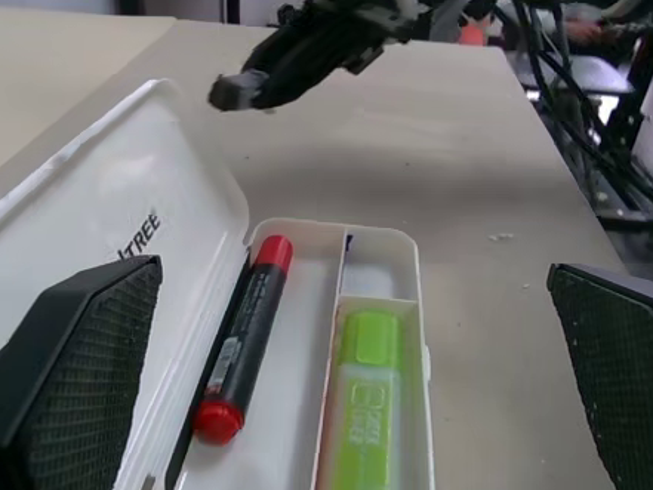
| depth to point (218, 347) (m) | 0.235 |
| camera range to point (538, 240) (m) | 0.340 |
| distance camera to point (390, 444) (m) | 0.200 |
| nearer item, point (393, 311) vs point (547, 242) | point (393, 311) |
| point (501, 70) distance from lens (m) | 0.631 |
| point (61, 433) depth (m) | 0.064 |
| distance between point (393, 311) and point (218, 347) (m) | 0.077 |
